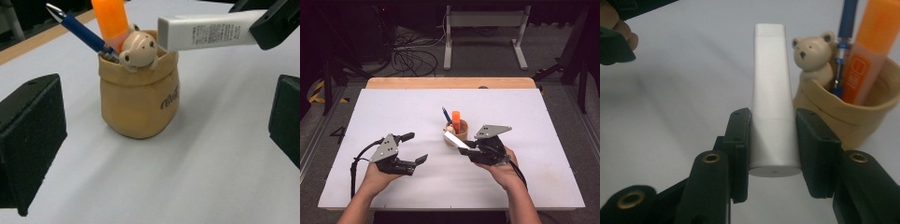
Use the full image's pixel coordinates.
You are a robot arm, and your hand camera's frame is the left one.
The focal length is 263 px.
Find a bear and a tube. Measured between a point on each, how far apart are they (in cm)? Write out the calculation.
Bear: at (137, 50), depth: about 19.4 cm
Tube: at (210, 30), depth: about 16.8 cm
Difference across the image: about 4.8 cm
Depth difference = 19.4 - 16.8 = 2.6 cm
Straight-line distance = sqrt(difference across the image^2 + depth difference^2) = sqrt(4.8^2 + 2.6^2) = 5.5 cm
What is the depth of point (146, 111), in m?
0.233
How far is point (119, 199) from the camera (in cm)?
20.4
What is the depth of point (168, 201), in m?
0.199
